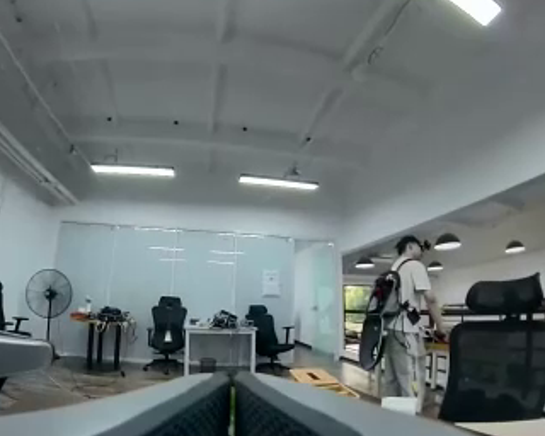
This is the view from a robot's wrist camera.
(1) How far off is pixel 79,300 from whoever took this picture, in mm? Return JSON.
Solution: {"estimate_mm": 3415}
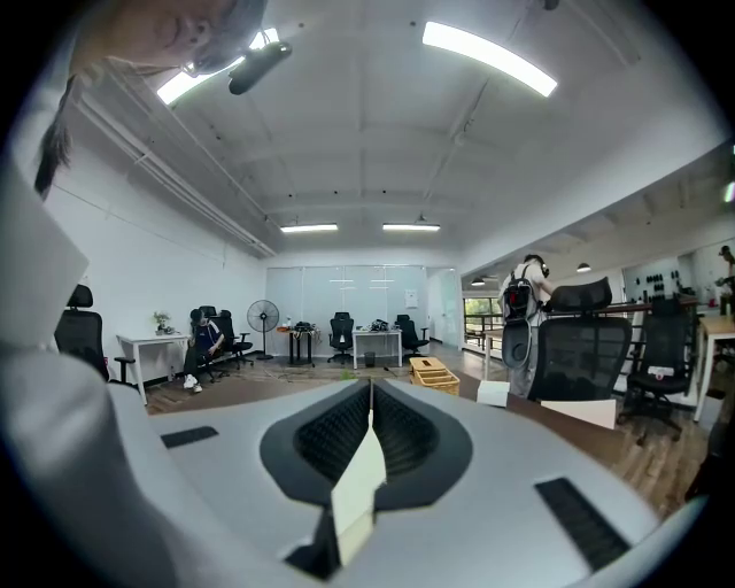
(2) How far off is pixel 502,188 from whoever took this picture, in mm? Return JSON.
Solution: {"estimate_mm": 2572}
